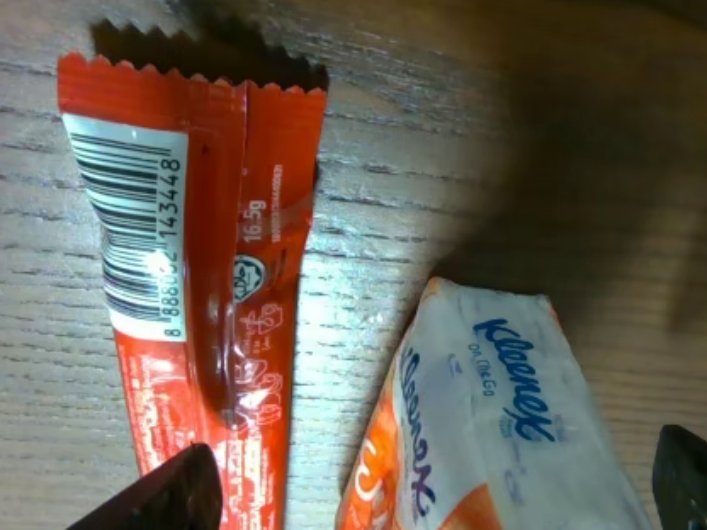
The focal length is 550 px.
Prompt: You're looking through the wrist camera. How would you move to aim straight at the red stick packet?
Response: left by 3.0cm / up by 5.7cm

